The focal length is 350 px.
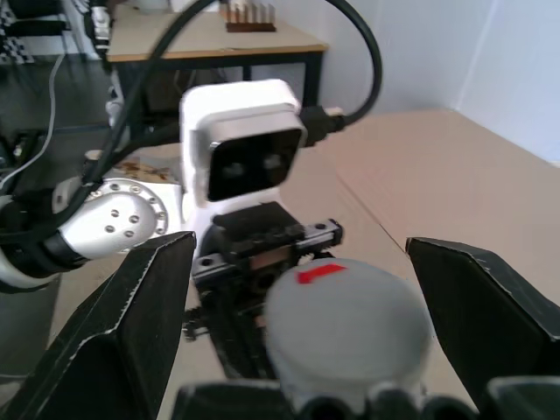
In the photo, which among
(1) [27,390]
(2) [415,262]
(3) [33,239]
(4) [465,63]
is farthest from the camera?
(4) [465,63]

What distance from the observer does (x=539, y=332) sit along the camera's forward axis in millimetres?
58

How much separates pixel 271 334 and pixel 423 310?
0.133 feet

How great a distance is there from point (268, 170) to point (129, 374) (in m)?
0.101

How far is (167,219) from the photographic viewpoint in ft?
0.765

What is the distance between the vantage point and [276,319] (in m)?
0.095

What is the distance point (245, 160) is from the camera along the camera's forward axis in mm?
138

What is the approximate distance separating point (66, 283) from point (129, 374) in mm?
393

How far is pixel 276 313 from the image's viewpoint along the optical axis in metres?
0.097

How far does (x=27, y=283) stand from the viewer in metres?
0.240

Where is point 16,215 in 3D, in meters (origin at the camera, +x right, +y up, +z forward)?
(-0.166, -0.004, 0.219)

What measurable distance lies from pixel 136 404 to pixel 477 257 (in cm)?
7.4

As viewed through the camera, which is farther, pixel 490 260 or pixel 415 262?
pixel 415 262

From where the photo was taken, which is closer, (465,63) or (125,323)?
(125,323)

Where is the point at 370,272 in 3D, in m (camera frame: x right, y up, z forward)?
(0.030, -0.020, 0.108)

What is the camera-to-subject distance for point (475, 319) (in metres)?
0.072

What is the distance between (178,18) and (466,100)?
2.664 feet

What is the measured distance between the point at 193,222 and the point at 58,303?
279 mm

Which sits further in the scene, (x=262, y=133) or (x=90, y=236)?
(x=90, y=236)

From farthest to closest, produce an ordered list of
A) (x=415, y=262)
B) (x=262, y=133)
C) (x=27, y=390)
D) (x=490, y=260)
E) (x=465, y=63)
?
1. (x=465, y=63)
2. (x=262, y=133)
3. (x=415, y=262)
4. (x=490, y=260)
5. (x=27, y=390)

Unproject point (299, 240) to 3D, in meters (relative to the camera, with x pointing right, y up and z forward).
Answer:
(0.011, -0.014, 0.156)

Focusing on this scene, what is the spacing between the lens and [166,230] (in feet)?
0.773

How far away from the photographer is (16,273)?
0.757 ft
